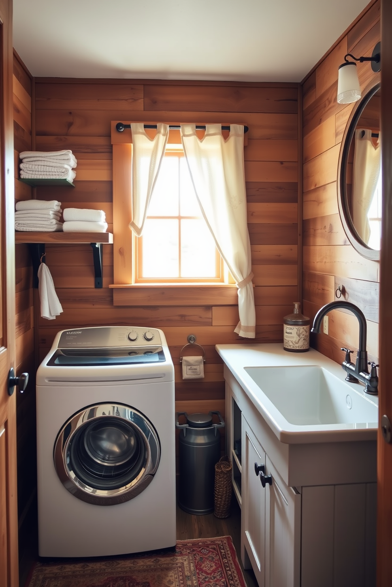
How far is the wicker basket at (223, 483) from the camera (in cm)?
245.9
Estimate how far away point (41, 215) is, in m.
2.336
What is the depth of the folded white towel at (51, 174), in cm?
237.7
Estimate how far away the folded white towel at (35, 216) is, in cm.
233.4
